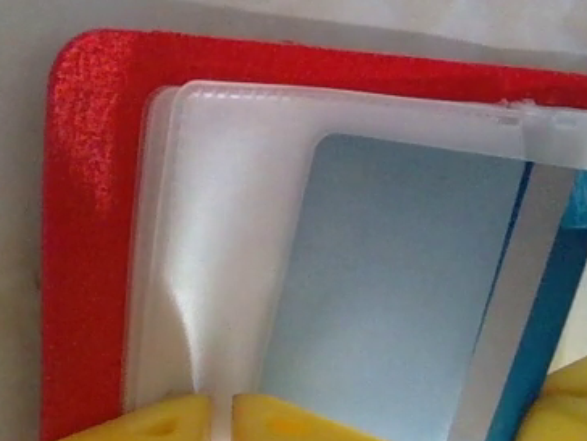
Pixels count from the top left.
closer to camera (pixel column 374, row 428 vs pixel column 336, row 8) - Pixel column 336, row 8
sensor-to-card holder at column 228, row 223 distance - 3.2 inches
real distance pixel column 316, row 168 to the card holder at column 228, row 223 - 0.6 inches
